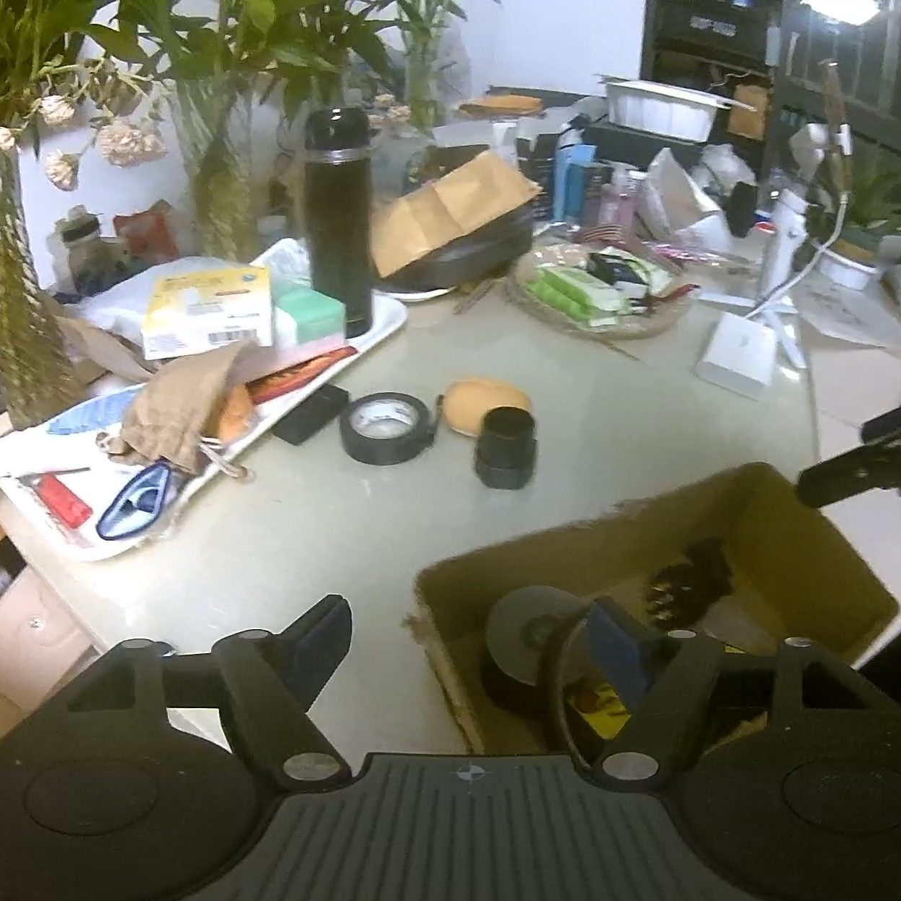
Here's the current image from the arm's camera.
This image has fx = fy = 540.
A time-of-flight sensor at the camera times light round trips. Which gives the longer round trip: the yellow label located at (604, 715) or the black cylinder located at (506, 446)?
the black cylinder
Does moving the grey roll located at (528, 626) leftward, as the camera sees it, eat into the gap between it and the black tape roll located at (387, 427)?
yes
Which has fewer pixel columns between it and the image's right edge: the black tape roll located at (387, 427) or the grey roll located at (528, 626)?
the grey roll
